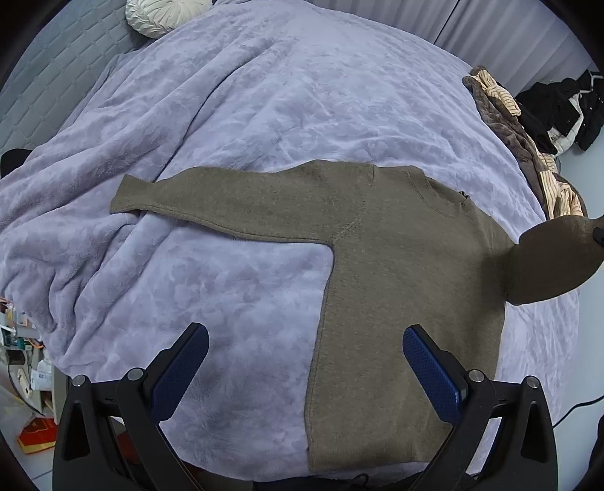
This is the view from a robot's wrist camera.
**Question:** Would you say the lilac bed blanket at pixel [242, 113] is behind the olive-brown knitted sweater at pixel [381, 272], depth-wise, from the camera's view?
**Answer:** Yes.

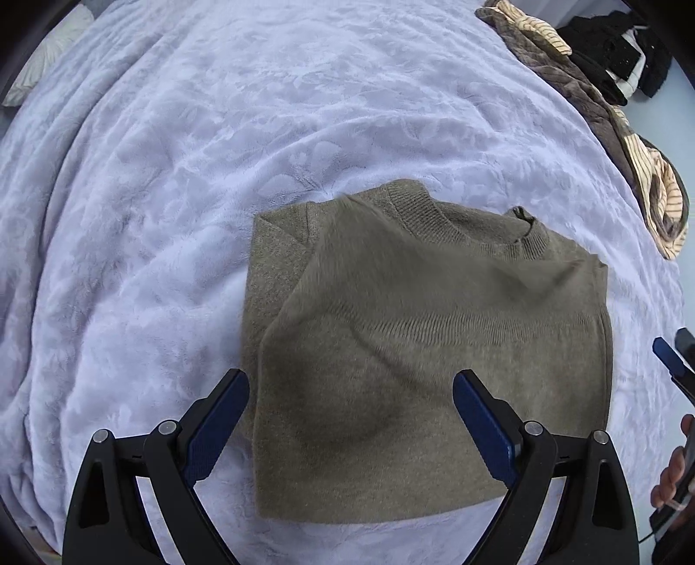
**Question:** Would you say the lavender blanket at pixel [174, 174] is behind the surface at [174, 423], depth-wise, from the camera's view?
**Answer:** Yes.

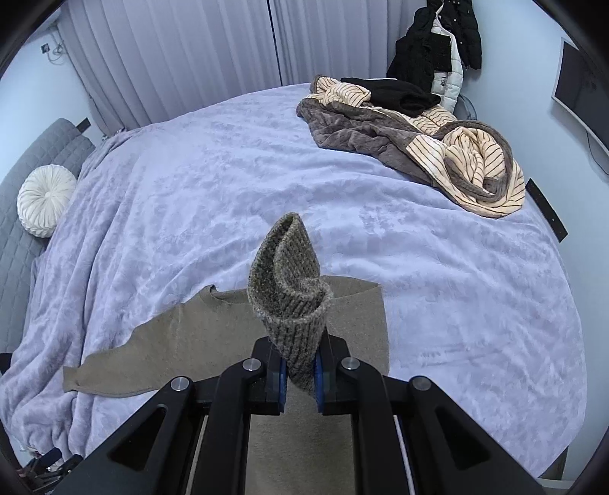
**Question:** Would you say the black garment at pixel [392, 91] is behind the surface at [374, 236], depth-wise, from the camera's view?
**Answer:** Yes.

